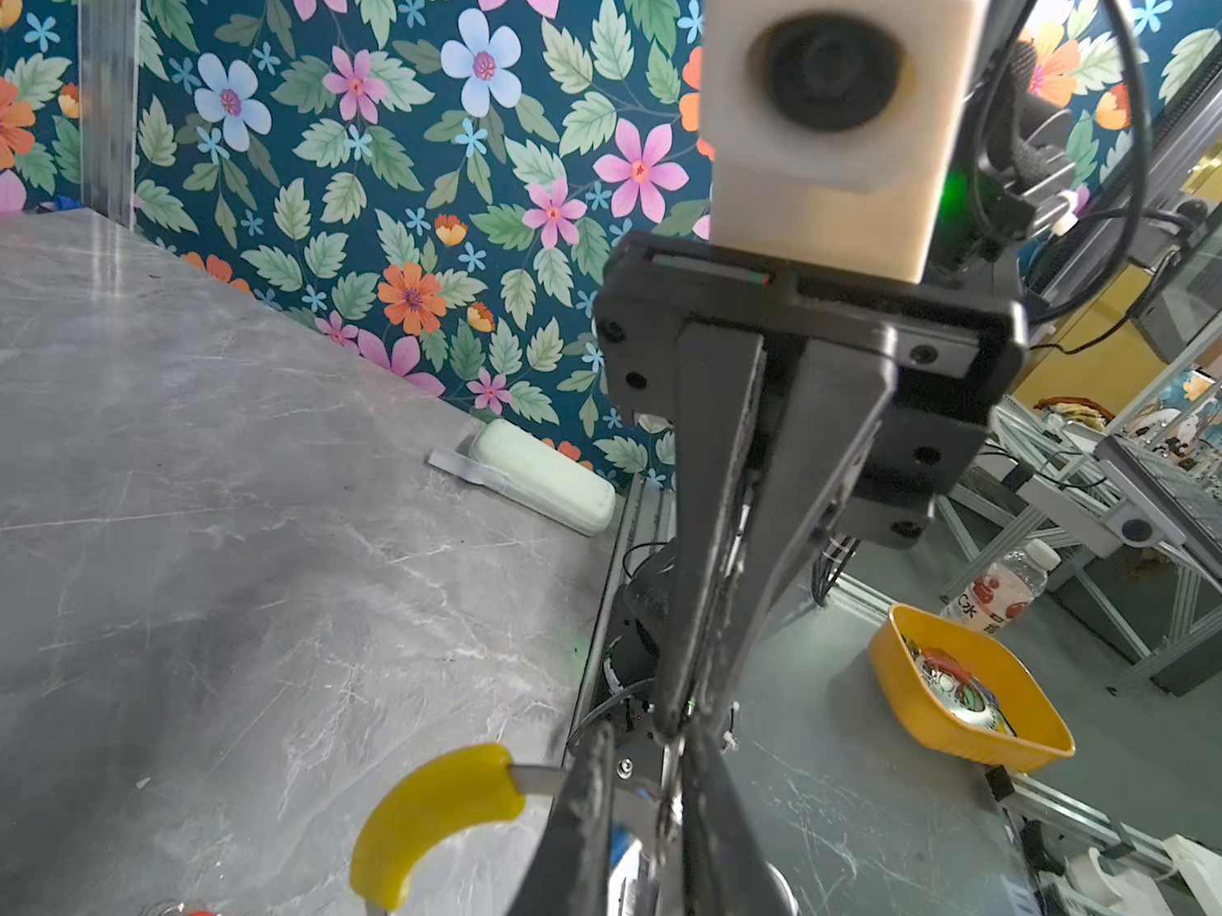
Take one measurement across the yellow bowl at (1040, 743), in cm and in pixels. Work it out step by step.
Actual size ~ 26.0 cm
Edge pixels: (869, 658), (1070, 733)
Apparent size = sqrt((1070 - 869)**2 + (733 - 658)**2) = 215 px
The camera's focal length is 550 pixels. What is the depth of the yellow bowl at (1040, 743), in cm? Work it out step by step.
Distance from the camera = focal length * actual size / apparent size = 550 * 26.0 / 215 = 66.5 cm
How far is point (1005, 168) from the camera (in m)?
0.192
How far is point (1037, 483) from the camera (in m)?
0.658
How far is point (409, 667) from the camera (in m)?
0.421
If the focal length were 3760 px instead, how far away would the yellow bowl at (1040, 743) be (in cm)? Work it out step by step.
Distance from the camera = focal length * actual size / apparent size = 3760 * 26.0 / 215 = 454.7 cm
